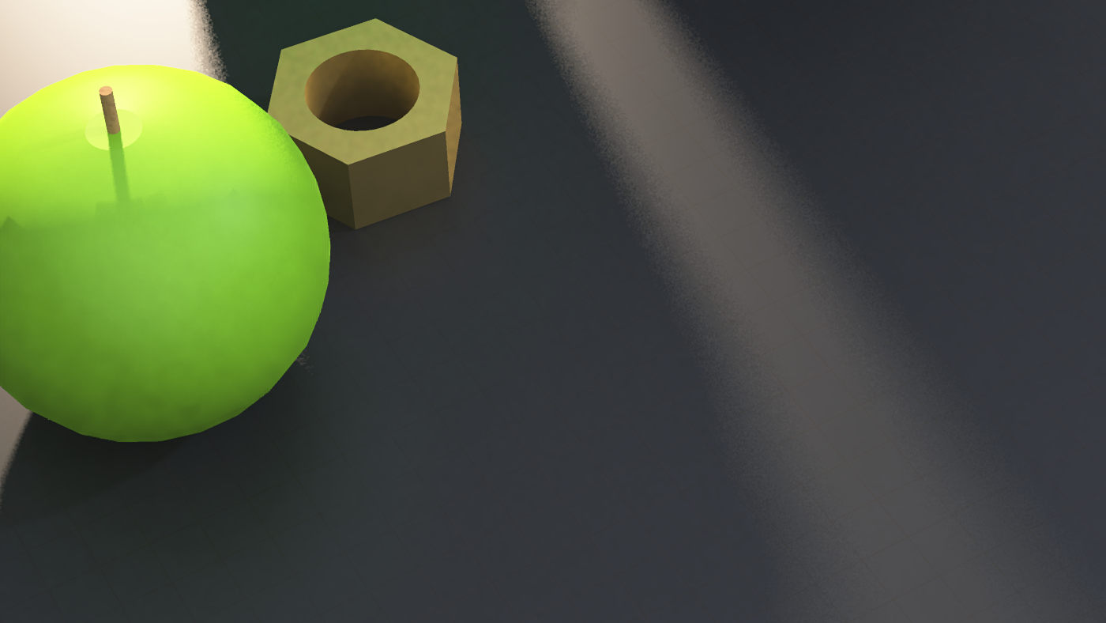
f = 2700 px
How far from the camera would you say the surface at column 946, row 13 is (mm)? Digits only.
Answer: 619
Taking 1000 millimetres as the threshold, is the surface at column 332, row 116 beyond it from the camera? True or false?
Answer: False
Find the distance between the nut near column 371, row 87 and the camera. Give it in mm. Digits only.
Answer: 595
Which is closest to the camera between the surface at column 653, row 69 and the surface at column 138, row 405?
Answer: surface at column 138, row 405
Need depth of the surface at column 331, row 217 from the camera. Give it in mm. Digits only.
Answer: 582
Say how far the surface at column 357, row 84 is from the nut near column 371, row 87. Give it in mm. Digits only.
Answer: 3
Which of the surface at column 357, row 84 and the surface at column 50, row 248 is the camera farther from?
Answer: surface at column 357, row 84
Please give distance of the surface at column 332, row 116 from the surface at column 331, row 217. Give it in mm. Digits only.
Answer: 28
